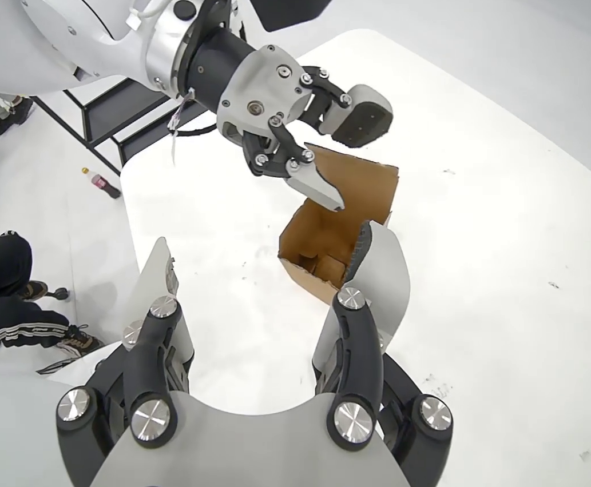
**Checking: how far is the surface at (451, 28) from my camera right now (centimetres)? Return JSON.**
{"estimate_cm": 150.5}

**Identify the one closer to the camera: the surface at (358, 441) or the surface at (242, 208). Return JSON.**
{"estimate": "surface at (358, 441)"}

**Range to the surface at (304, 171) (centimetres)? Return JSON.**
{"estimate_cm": 20.9}

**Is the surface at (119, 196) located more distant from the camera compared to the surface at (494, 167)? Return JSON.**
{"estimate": true}

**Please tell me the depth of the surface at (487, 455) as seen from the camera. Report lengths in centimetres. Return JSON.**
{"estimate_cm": 26.3}

